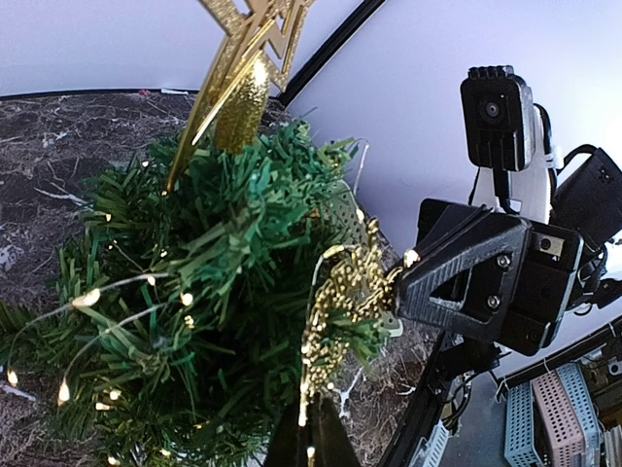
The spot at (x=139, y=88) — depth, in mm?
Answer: Around 524 millimeters.
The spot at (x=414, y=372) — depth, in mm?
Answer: About 559 millimeters.
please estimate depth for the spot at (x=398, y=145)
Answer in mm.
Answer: 781 millimeters.
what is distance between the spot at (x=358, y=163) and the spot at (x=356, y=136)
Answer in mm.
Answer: That's roughly 72 millimeters.
